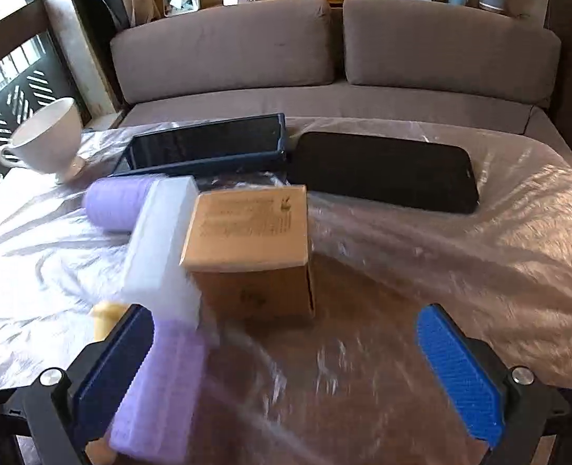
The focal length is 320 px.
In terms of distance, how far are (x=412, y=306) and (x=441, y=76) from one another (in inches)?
44.20

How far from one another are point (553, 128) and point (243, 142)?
1245 millimetres

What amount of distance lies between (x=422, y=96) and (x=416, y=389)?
1127 mm

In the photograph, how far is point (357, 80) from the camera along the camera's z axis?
1.073 meters

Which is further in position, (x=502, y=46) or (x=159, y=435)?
(x=502, y=46)

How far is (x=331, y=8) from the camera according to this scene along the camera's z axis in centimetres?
93.2

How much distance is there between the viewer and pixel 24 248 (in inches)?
9.08

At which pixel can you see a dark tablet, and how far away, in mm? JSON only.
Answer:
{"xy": [209, 148], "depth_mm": 260}

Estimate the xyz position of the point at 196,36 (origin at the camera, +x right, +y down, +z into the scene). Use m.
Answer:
(-0.334, -0.720, 1.011)

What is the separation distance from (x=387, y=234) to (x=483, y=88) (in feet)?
3.772

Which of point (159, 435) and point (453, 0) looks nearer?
point (159, 435)

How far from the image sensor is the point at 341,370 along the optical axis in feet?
0.494

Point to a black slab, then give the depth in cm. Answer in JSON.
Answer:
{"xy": [382, 177], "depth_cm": 22.4}

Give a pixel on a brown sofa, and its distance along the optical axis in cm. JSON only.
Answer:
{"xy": [330, 46], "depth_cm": 102.6}

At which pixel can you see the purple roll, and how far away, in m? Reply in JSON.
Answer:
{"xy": [162, 397], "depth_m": 0.127}

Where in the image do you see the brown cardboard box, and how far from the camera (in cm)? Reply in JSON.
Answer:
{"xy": [251, 245], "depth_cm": 14.0}

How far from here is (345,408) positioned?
13.8 centimetres

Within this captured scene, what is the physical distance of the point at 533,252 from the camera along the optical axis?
17.2cm

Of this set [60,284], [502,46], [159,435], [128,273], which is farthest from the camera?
[502,46]

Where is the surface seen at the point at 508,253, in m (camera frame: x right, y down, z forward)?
(0.144, 0.015, 0.175)

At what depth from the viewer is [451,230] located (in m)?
0.192

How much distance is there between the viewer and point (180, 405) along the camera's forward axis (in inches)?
5.13
